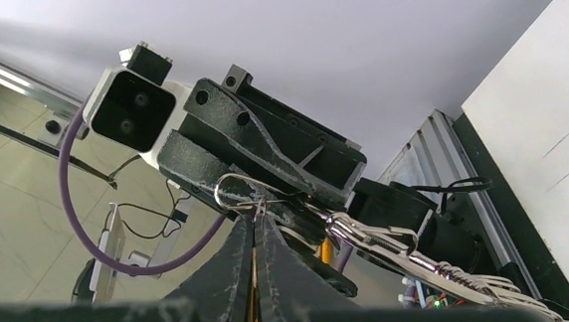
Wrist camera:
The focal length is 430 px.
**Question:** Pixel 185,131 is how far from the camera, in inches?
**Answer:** 9.2 inches

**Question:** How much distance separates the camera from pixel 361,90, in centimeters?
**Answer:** 70.3 centimeters

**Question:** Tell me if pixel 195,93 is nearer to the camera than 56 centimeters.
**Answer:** Yes

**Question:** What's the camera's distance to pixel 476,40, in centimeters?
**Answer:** 63.7 centimeters

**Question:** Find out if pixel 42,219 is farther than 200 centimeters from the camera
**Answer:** Yes

